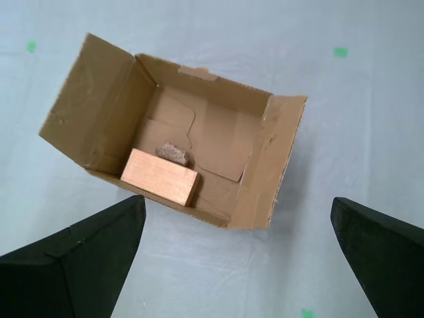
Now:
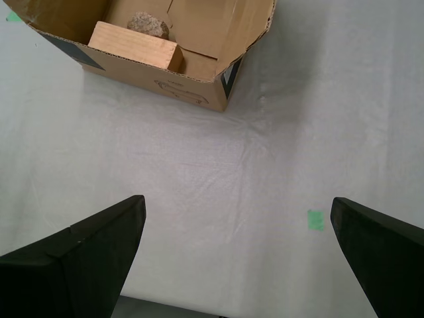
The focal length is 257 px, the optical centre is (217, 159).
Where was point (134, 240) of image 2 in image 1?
on the gripper
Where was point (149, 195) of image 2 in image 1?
[173, 290]
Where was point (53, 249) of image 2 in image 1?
on the gripper
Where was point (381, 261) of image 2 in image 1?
on the gripper
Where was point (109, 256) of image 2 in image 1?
on the gripper
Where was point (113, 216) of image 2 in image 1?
on the gripper
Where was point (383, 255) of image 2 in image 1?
on the gripper
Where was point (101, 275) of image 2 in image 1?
on the gripper
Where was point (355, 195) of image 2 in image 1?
[340, 298]
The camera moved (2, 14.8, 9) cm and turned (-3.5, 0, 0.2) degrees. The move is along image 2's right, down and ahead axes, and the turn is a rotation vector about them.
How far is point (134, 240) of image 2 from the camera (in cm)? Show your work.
Match in image 1: it moves with the camera, so can't triangulate
Estimated depth: about 9.4 cm
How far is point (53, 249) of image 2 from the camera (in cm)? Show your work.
Match in image 1: it moves with the camera, so can't triangulate
Estimated depth: about 6.0 cm
